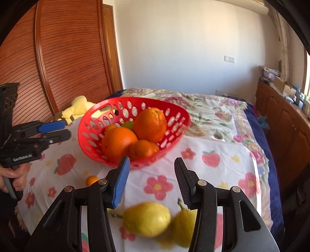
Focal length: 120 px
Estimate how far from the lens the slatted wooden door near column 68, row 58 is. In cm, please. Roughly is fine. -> The camera is 65 cm from the slatted wooden door near column 68, row 58.
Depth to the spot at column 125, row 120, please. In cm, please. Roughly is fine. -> That's 34 cm.
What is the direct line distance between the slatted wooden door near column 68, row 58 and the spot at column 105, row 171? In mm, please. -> I'd say 946 mm.
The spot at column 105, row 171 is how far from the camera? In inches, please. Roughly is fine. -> Maybe 10 in.
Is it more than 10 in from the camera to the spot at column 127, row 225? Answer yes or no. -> no
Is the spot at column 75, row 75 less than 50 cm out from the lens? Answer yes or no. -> no
